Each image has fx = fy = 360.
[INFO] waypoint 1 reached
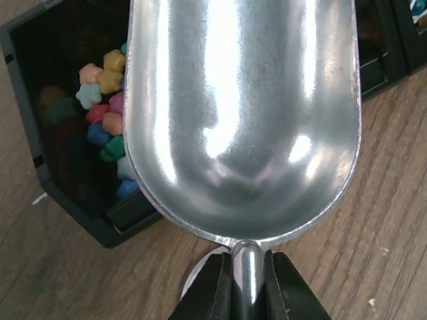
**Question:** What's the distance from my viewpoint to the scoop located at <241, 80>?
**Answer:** Roughly 117 millimetres from the viewpoint.

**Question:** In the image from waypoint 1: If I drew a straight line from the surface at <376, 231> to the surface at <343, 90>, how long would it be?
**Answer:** Around 162 millimetres.

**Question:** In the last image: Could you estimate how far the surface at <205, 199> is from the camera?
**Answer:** 108 millimetres, roughly.

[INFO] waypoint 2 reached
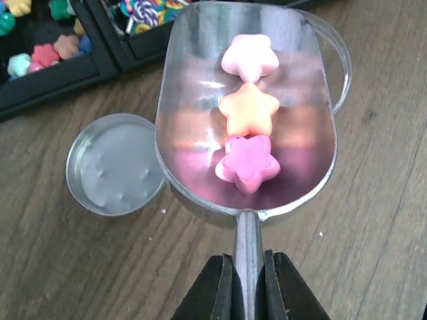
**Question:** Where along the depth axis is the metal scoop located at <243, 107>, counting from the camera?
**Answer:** The camera is 122 millimetres from the metal scoop located at <243, 107>.

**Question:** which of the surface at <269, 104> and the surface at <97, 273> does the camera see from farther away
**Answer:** I think the surface at <97, 273>.

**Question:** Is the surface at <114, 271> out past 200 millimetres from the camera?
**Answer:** yes

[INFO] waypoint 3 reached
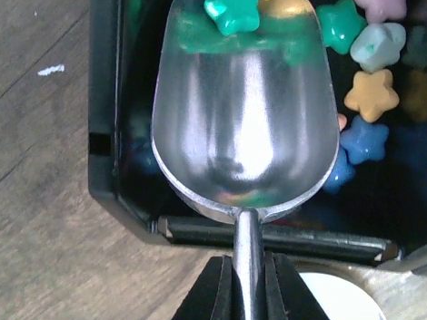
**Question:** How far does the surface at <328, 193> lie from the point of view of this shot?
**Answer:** Roughly 166 millimetres.

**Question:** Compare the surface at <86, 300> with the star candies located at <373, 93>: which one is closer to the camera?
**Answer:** The star candies located at <373, 93> sits closer.

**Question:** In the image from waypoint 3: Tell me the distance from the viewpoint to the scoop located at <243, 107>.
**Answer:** Roughly 114 millimetres from the viewpoint.

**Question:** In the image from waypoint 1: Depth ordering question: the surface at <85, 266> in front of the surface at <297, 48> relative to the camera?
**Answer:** no

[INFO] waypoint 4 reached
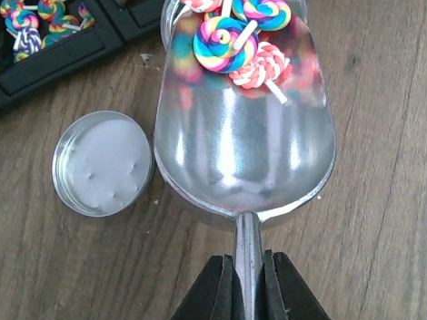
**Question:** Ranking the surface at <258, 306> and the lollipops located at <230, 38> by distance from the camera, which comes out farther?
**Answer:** the lollipops located at <230, 38>

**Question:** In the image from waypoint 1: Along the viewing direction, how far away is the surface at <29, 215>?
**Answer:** Estimated at 318 millimetres.

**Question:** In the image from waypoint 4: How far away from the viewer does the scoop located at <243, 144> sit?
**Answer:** Depth: 108 millimetres.

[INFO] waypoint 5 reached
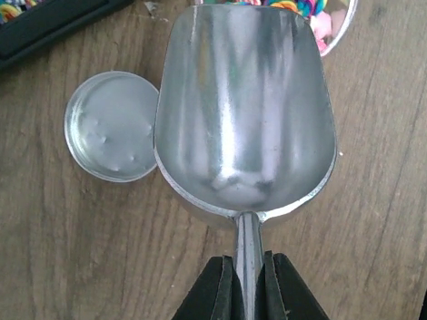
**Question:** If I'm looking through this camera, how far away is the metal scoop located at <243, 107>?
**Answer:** 105 millimetres or so.

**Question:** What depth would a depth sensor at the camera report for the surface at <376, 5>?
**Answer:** That's 253 millimetres.

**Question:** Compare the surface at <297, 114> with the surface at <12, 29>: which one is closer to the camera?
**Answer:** The surface at <297, 114> is nearer the lens.

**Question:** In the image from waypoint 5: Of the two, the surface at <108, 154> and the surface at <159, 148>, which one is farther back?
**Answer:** The surface at <108, 154> sits farther back.

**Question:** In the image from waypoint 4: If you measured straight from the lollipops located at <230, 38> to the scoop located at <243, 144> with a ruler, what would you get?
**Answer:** roughly 42 millimetres

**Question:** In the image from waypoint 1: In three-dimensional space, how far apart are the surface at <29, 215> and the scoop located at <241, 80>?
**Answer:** Best guess: 271 millimetres.

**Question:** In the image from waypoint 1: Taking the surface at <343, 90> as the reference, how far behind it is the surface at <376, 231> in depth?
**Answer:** by 127 millimetres

